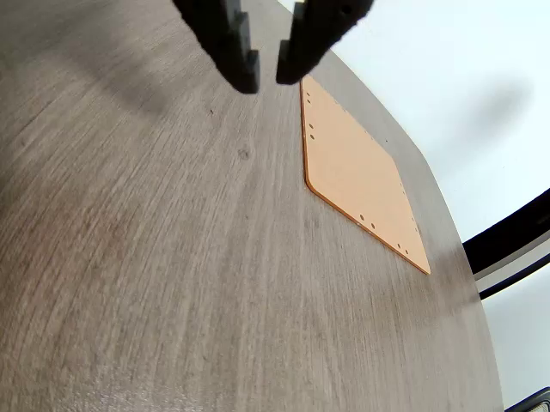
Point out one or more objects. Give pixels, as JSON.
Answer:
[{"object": "board", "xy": [357, 171]}]

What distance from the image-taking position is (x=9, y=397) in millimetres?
72
